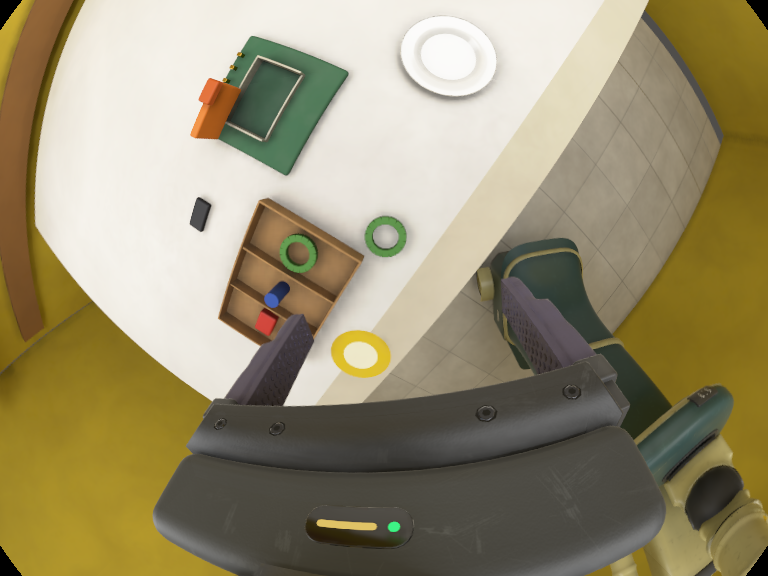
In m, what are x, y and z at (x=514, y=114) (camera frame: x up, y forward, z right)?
(0.222, 0.281, 0.167)

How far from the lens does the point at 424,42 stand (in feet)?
0.812

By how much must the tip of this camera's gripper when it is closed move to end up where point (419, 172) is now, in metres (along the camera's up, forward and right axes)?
(0.158, 0.174, 0.035)

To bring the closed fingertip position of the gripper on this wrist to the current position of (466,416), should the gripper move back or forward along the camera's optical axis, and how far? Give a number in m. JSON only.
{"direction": "back", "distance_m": 0.098}

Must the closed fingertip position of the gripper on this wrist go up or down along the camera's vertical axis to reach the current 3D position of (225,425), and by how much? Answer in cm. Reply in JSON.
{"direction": "down", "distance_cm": 2.5}

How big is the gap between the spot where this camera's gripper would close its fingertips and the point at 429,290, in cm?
24.6

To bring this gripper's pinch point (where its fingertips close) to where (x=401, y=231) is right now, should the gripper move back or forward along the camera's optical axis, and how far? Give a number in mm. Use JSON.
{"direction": "forward", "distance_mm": 197}

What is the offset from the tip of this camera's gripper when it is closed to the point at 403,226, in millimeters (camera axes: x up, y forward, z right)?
(92, 198, 15)

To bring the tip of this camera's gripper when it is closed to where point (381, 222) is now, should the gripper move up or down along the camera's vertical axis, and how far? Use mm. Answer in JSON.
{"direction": "up", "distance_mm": 97}

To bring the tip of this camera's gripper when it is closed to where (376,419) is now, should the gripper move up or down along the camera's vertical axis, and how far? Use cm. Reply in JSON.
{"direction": "down", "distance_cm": 1.6}

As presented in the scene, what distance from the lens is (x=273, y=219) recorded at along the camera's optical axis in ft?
1.181

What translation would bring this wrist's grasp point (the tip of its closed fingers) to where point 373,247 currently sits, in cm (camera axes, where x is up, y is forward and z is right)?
(6.7, 20.9, -2.3)

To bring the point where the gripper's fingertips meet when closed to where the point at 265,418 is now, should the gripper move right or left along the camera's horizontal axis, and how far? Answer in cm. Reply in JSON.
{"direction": "left", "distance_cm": 4.2}

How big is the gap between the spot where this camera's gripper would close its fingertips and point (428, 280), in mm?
240

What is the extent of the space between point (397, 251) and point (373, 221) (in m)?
0.050

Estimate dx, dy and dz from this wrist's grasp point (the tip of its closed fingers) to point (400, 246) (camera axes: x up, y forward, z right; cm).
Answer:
(6.7, 20.6, 1.2)

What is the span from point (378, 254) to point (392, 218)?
51 mm

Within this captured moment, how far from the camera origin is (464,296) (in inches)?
49.72

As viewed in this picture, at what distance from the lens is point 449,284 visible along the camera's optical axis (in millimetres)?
385

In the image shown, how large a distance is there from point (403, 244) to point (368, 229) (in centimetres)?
4.9
